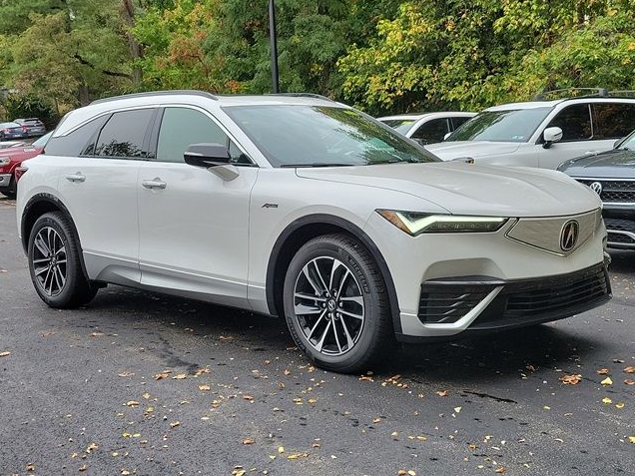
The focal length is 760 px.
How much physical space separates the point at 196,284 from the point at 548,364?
234 centimetres

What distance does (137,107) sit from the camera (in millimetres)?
5968

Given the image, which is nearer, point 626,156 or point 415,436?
point 415,436

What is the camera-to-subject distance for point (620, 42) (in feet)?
45.3

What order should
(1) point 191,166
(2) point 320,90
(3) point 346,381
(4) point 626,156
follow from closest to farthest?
(3) point 346,381 → (1) point 191,166 → (4) point 626,156 → (2) point 320,90

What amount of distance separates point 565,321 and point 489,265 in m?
1.76

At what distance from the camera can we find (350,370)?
14.4ft

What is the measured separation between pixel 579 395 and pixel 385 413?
3.48 feet

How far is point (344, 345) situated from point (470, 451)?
1.22 meters

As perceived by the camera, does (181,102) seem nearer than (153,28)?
Yes

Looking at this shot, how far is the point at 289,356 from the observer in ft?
16.0

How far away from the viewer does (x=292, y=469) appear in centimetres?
325

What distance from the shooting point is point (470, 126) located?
1112 centimetres

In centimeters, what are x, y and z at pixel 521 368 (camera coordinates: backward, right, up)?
(-446, 119, -76)

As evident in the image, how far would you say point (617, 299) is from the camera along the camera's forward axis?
6340 mm

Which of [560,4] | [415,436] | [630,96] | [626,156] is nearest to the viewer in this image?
[415,436]

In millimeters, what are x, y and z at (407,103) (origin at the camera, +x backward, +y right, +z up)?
(-21029, 2491, 3716)

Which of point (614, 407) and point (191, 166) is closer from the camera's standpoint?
point (614, 407)

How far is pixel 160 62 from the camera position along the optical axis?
1161 inches

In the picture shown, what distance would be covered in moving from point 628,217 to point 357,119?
9.79 ft

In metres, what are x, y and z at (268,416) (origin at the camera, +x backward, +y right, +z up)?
(-3.85, -0.25, -0.90)

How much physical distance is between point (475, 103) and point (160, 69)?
15.7 m

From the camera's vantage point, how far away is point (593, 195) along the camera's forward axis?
481 cm
